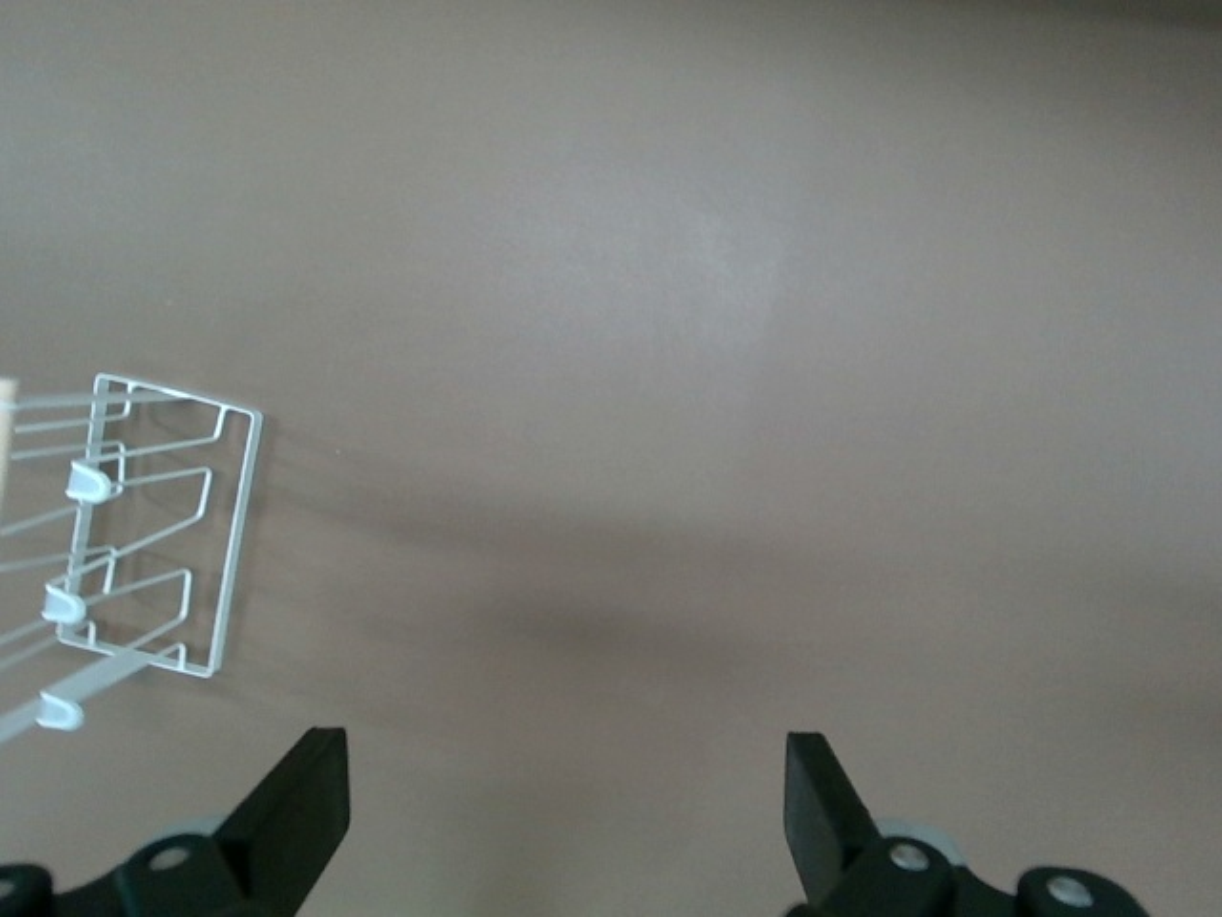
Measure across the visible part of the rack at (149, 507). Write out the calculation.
Physical span ≈ 23.4 cm
Opposite edges: (131, 379), (131, 675)
Span in pixels = 675 − 379 = 296 px
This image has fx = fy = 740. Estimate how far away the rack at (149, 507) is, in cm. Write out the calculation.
Distance = focal length × physical span ÷ span in pixels = 740 × 23.4 ÷ 296 = 58.5 cm
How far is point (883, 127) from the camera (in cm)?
53.7
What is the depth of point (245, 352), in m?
0.583
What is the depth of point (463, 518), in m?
0.592
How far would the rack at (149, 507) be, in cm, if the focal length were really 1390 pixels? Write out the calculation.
Distance = focal length × physical span ÷ span in pixels = 1390 × 23.4 ÷ 296 = 109.9 cm
